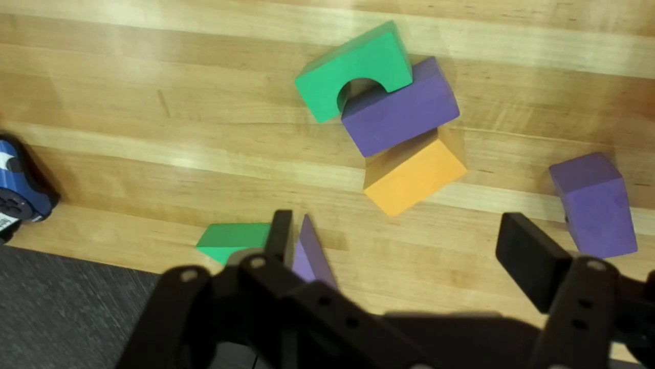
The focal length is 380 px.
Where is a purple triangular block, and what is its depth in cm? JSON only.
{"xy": [311, 256], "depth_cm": 37.1}
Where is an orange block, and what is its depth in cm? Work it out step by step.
Location: (417, 177)
Endpoints: (365, 194), (462, 151)
Span in pixels = √((462 - 365)² + (194 - 151)²) = 106 px
True span ≈ 8.2 cm
Depth = focal length · true span / span in pixels = 380 · 8.2 / 106 = 29.4 cm
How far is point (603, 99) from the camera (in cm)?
27.1
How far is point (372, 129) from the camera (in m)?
0.272
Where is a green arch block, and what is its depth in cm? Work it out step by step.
Location: (353, 69)
Endpoints: (301, 96), (405, 50)
Span in pixels = √((405 - 301)² + (96 - 50)²) = 114 px
True span ≈ 7.7 cm
Depth = focal length · true span / span in pixels = 380 · 7.7 / 114 = 25.7 cm
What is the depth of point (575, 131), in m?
0.287
